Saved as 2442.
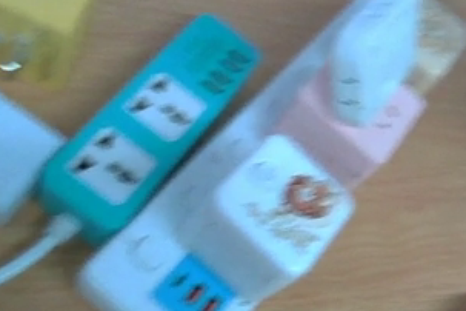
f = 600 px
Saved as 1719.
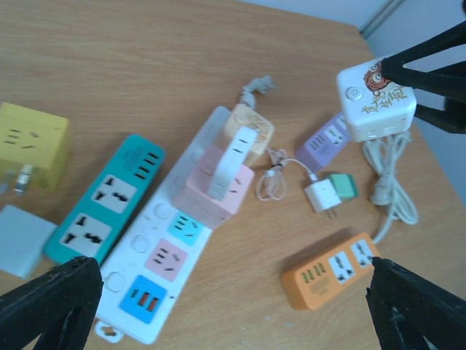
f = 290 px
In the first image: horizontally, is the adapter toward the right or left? left
